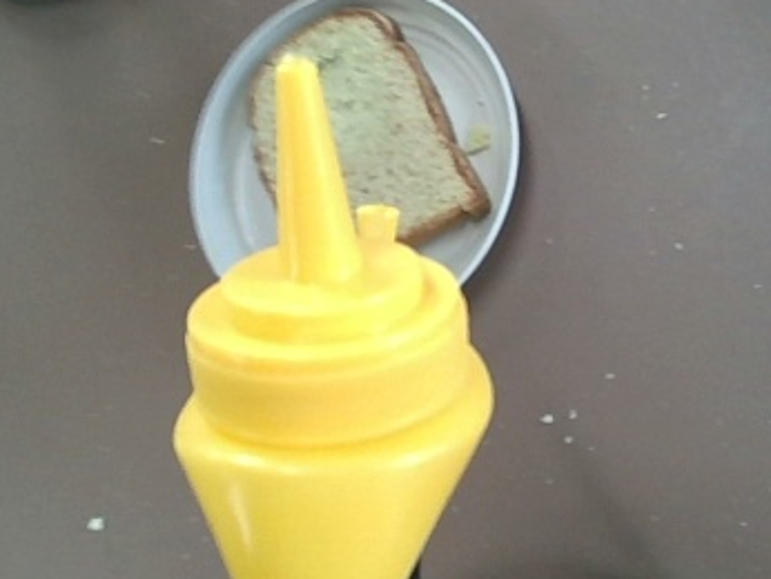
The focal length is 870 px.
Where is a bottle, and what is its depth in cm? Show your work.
Position in the image: (333, 422)
Edge pixels: (194, 391), (454, 484)
Span in the image = √((454 - 194)² + (484 - 391)²) = 276 px
Physical span ≈ 3.6 cm
Distance = focal length · physical span / span in the image = 870 · 3.6 / 276 = 11.3 cm
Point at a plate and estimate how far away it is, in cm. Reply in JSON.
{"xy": [232, 208], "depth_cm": 50.6}
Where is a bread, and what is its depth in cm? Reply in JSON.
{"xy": [402, 159], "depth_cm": 45.9}
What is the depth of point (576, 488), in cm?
42.3
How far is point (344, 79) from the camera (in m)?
0.48
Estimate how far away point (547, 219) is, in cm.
44.7
